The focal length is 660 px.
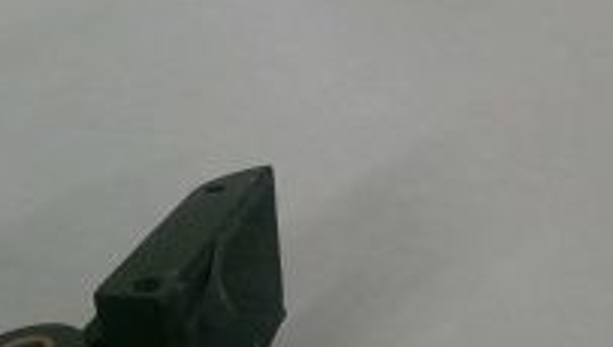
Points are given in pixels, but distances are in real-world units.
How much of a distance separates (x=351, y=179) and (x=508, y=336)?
0.05m

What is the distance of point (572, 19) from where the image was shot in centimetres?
21.4

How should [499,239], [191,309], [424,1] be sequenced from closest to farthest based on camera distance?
[191,309], [499,239], [424,1]

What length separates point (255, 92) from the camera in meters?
0.17

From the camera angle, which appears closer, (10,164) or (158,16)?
(10,164)

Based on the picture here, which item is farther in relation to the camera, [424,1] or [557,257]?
[424,1]

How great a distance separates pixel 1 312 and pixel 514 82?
143 mm

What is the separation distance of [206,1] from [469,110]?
76 millimetres

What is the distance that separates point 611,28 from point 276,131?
0.13m

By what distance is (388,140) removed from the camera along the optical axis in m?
0.17

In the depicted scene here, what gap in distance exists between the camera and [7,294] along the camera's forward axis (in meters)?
0.13

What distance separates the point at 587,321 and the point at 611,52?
101 mm

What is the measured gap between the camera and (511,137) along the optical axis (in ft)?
0.60

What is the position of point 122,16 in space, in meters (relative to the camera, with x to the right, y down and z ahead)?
(-0.043, -0.038, 0.172)

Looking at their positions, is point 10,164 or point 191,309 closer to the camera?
point 191,309

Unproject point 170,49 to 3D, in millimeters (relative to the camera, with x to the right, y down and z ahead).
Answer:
(-32, -30, 170)

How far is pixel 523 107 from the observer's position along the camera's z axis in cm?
18.9

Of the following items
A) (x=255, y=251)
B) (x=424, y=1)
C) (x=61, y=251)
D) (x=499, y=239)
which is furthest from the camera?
(x=424, y=1)

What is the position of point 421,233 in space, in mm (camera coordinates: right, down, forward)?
(29, 15, 160)

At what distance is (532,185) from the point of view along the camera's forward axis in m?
0.17

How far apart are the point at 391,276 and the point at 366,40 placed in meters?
0.07

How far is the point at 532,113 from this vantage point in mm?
189

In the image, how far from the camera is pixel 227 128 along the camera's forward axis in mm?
163
